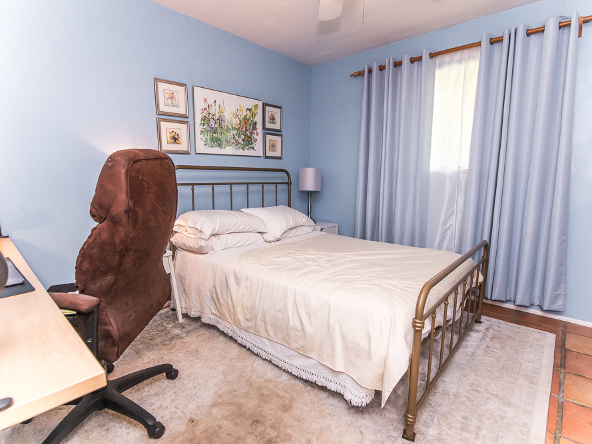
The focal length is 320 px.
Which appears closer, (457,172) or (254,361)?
(254,361)

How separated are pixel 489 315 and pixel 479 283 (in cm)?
51

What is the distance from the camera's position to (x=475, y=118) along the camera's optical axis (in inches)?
116

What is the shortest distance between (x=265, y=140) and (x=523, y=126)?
2.55 metres

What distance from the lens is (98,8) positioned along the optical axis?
242 cm

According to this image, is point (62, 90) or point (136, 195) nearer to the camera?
point (136, 195)

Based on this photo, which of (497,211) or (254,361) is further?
(497,211)

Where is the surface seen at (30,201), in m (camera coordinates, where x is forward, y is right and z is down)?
(2.24, -1.83, -0.14)

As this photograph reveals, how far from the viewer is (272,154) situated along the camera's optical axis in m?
3.89

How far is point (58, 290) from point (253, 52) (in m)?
2.94

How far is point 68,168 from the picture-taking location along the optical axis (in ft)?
7.84

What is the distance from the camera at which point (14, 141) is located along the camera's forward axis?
7.06 ft

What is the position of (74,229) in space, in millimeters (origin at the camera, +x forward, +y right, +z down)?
(2459, -1678, 55)

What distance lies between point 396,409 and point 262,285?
1.03 m

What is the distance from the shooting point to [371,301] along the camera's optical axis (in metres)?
1.64

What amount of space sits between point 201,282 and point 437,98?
2860 mm

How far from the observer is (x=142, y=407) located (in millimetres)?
1684

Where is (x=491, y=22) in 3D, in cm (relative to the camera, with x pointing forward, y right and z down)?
(288, 177, -181)

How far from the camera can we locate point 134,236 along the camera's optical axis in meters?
1.27

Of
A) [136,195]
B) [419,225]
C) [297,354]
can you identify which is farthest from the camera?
[419,225]

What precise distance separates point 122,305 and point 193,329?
4.18ft

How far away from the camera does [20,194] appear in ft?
7.21

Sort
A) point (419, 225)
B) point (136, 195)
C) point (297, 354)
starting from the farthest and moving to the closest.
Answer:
point (419, 225) > point (297, 354) > point (136, 195)
